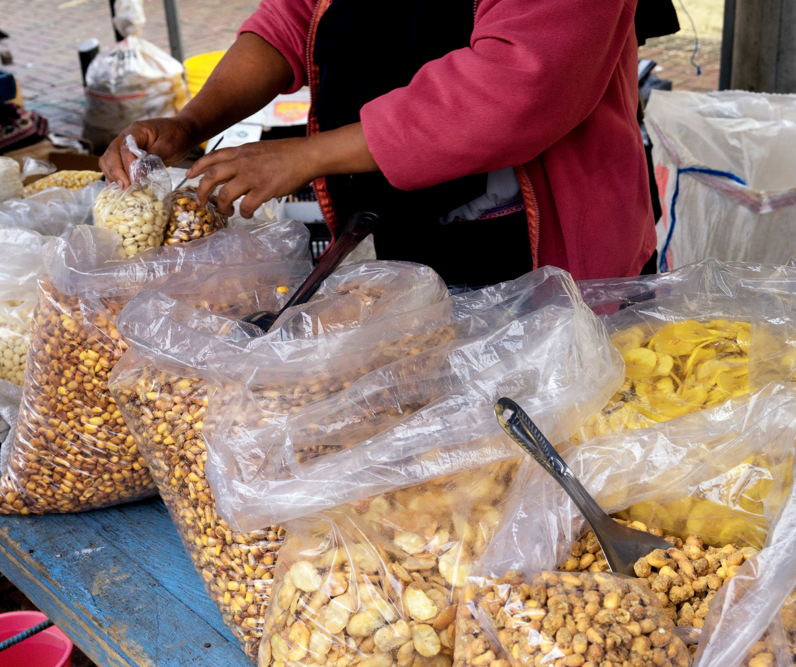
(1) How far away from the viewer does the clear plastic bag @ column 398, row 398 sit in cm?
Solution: 98.5cm
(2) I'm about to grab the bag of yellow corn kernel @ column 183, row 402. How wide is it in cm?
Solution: 32.5cm
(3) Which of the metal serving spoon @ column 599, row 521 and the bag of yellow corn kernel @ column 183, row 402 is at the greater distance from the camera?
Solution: the bag of yellow corn kernel
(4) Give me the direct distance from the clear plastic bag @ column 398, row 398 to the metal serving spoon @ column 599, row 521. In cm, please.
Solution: 20.7cm
